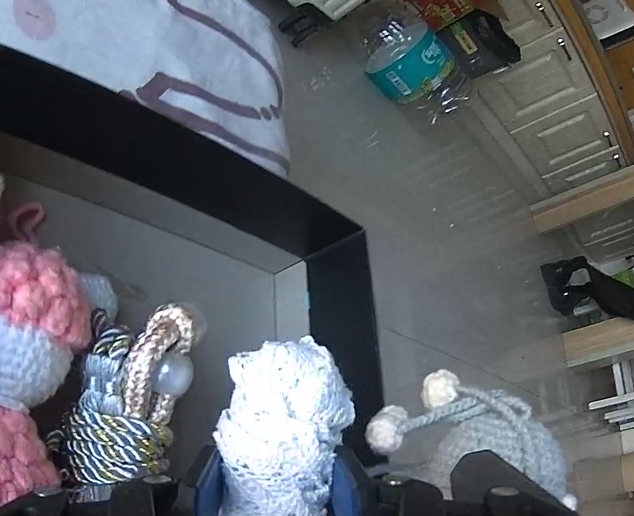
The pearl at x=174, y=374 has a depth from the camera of 16.2 centimeters.
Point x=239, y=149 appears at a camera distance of 32.1 centimeters.
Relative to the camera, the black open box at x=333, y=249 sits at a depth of 27.4 centimeters.
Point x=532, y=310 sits 137.3 centimeters from the camera.
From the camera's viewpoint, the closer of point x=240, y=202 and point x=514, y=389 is point x=240, y=202.
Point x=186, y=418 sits 21.7 centimeters from the camera.
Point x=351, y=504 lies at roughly 10.5 centimeters from the camera.
